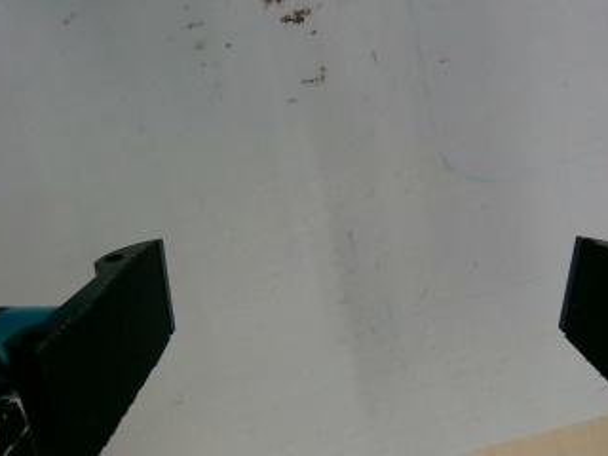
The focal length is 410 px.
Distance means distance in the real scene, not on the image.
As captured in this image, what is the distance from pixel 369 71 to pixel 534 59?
0.096 metres

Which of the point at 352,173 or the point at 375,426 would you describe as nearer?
the point at 352,173

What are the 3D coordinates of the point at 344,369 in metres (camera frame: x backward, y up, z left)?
(-0.277, -0.095, -0.028)

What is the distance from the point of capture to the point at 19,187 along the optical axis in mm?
242

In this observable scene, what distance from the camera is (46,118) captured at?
9.16 inches

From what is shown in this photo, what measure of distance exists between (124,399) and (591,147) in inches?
11.01

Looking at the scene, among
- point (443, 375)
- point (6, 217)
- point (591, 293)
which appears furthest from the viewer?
point (443, 375)

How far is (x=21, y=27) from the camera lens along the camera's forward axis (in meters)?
0.221

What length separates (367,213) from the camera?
25.0 centimetres

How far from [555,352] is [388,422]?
0.127 m

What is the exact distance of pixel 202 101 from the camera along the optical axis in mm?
232

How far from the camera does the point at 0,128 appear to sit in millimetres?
234

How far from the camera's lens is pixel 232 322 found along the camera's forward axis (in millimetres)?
266

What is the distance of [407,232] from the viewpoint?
25.4 centimetres

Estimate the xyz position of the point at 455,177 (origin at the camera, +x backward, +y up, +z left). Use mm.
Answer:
(-246, 31, -92)

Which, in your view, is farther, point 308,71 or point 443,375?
point 443,375

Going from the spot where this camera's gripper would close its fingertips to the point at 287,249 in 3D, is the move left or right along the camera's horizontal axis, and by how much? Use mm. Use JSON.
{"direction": "left", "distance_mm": 23}

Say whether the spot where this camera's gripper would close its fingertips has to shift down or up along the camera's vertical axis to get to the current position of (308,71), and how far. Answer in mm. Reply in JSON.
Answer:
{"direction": "up", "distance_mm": 93}

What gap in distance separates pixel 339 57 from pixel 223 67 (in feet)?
0.210

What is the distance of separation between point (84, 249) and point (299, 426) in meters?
0.182

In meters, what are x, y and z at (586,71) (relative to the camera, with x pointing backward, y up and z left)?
(-0.233, 0.092, -0.165)

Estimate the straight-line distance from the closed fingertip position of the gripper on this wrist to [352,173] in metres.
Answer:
0.138

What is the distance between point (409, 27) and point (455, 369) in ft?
0.723

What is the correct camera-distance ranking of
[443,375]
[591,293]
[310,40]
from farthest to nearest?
[443,375], [310,40], [591,293]

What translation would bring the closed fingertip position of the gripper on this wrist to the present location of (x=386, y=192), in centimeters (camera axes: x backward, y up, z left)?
(-13.5, 2.8, -3.7)

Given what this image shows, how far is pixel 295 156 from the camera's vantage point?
9.47 inches

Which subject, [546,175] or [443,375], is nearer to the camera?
[546,175]
